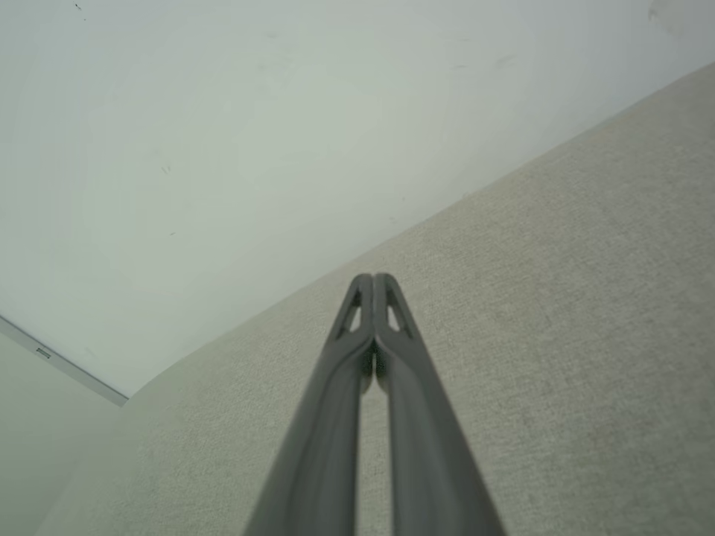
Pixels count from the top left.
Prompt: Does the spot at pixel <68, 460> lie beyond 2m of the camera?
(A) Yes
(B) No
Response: (B)

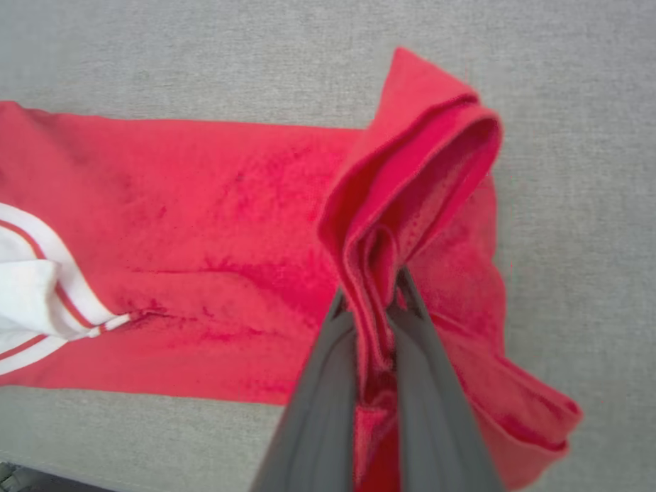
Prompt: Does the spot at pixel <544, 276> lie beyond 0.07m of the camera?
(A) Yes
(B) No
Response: (A)

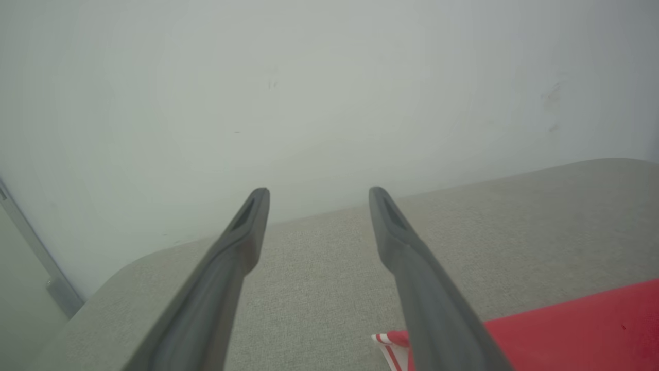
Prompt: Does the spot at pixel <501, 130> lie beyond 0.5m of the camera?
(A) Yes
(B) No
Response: (A)

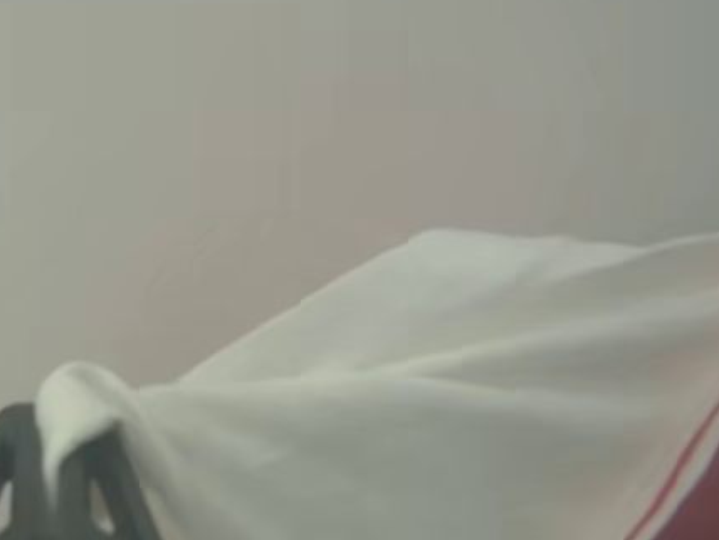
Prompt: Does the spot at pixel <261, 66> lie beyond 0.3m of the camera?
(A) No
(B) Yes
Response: (B)

